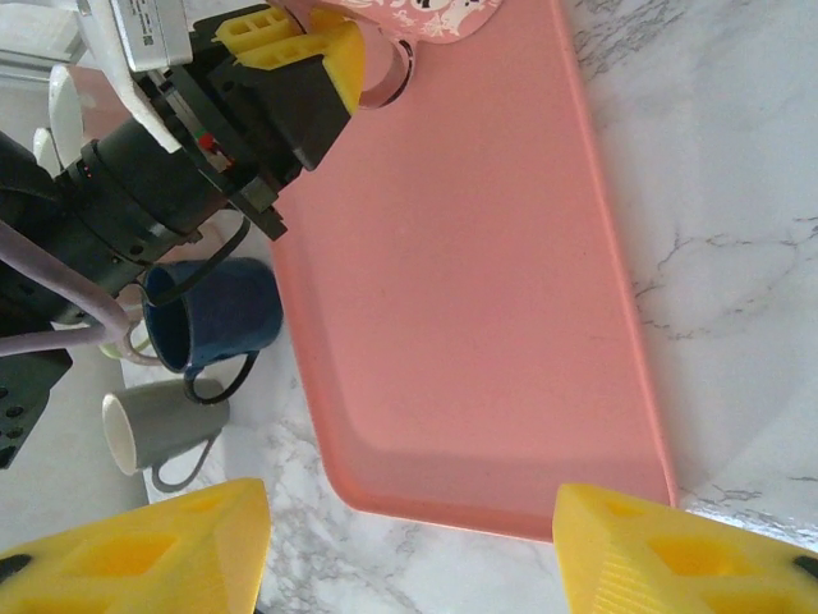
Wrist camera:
**Give the dark blue mug's location relative to the fingertip point as (x, y, z) in m; axes follow the camera with x right, y down, z forward.**
(-0.140, -0.032, 0.295)

